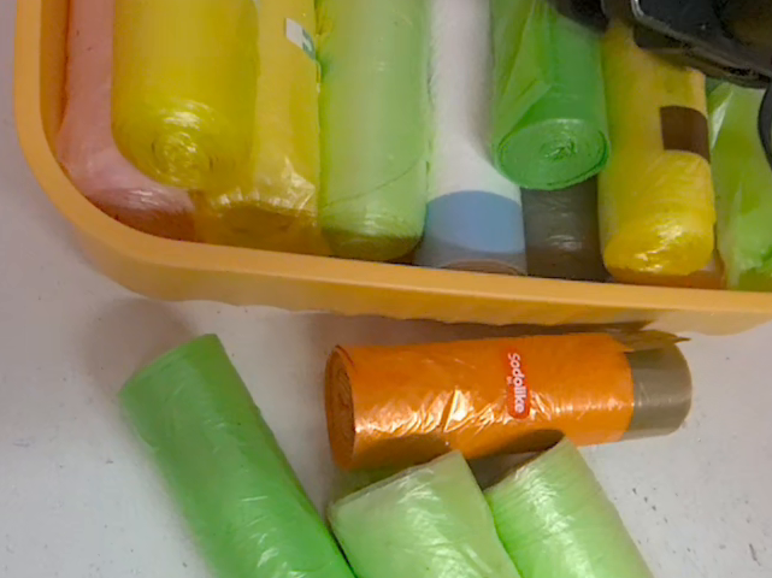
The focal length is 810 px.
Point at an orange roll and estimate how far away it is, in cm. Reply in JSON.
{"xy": [478, 402], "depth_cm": 30.2}
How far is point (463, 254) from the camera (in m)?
0.319
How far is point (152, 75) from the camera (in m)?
0.245
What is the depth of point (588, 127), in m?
0.304
